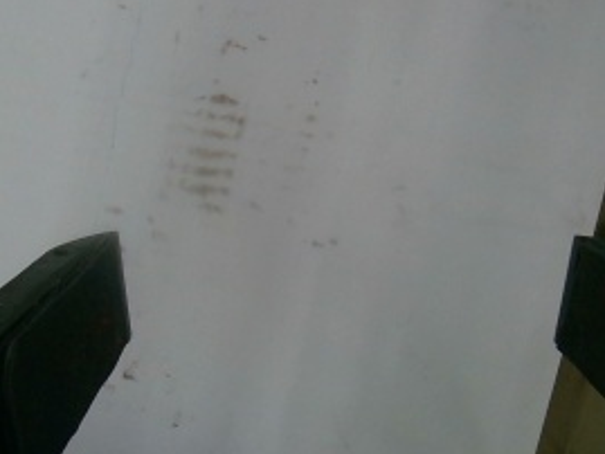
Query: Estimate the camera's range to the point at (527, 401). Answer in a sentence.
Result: I'd say 30.3 cm.
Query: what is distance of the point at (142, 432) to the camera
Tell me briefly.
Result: About 30.3 cm from the camera.
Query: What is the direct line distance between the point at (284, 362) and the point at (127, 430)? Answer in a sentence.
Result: It comes to 10.8 cm.
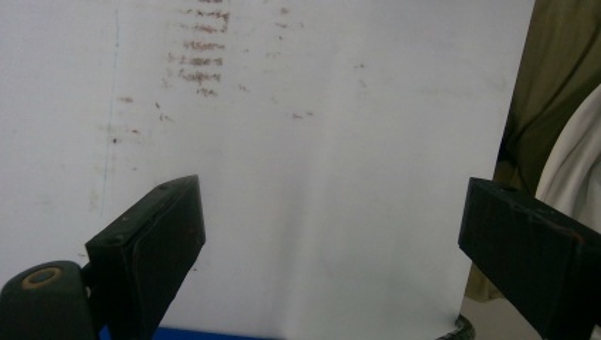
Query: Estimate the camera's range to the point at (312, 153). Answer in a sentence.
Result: I'd say 23.5 cm.
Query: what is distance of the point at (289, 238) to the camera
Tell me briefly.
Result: About 24.2 cm from the camera.
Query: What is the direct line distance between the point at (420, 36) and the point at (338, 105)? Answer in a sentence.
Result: It comes to 8.0 cm.
